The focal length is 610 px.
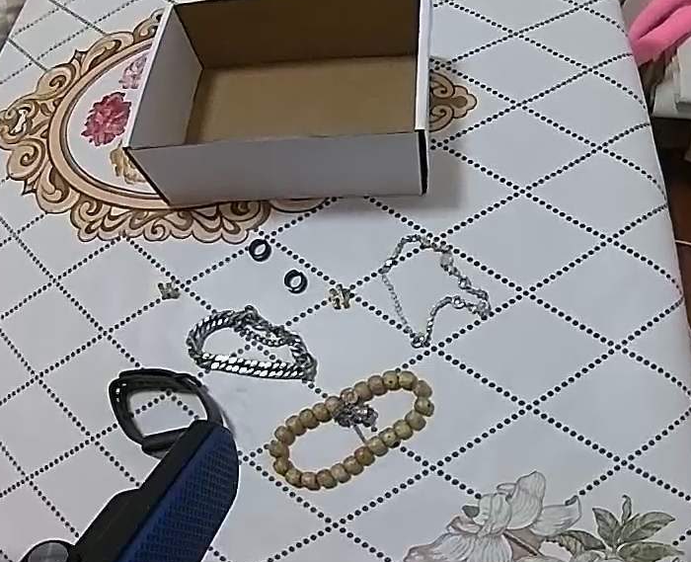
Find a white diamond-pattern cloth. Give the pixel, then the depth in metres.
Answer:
(558, 194), 0.357 metres

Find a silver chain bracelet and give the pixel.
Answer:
(252,342)

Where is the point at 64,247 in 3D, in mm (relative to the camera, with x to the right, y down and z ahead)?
(-203, -21, 402)

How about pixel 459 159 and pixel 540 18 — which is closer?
pixel 459 159

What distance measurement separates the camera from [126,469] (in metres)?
0.341

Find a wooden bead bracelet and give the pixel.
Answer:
[352,428]

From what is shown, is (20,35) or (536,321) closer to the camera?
(536,321)

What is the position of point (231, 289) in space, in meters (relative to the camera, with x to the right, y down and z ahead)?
(-0.070, 0.006, 0.370)

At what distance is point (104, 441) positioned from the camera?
13.76 inches

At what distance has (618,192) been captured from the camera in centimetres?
35.0

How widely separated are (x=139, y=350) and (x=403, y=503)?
0.183m

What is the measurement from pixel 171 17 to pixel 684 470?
424 millimetres

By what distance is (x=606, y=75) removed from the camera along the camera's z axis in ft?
1.251

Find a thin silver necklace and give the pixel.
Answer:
(434, 287)

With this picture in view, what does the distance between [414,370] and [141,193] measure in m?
0.222

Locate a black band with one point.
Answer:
(153, 401)

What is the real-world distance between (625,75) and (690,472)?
0.274m

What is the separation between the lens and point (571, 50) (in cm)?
39.4

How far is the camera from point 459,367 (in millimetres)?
331

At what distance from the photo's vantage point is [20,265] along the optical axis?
404 mm

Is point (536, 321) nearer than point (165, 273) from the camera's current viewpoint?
Yes

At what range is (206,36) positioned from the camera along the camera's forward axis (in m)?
0.403
